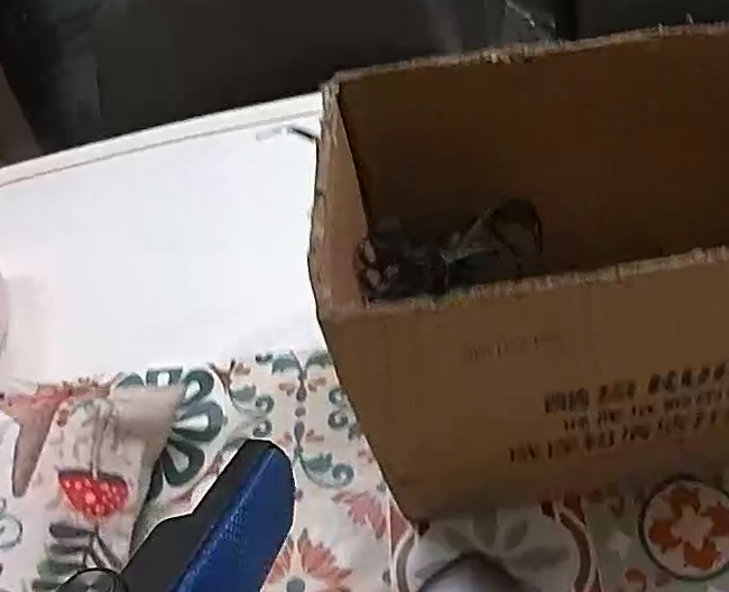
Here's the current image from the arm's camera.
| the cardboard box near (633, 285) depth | 0.186 m |
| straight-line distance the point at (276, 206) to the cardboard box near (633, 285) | 0.350 m |
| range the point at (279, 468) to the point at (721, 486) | 0.245 m |
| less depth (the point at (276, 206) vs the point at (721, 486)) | the point at (721, 486) |
